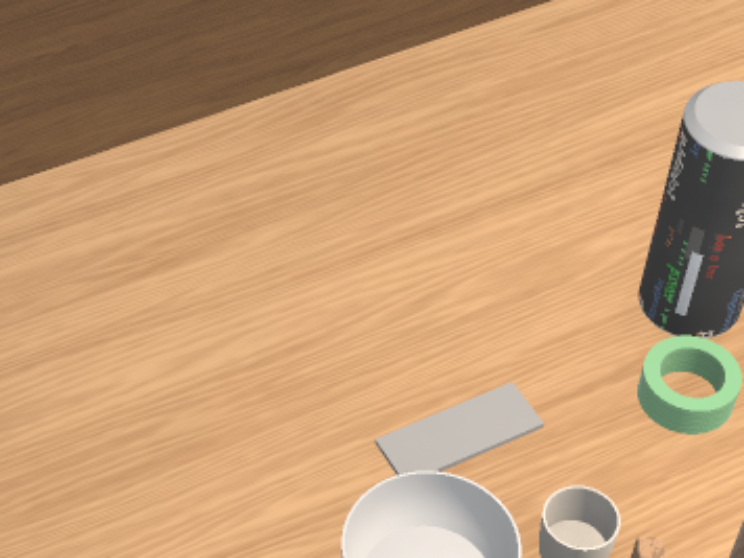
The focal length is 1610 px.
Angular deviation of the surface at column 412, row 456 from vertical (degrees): 90 degrees
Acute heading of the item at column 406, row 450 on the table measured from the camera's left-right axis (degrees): 29 degrees
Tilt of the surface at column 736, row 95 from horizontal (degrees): 0 degrees
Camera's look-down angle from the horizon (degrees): 48 degrees
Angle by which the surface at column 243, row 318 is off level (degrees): 0 degrees
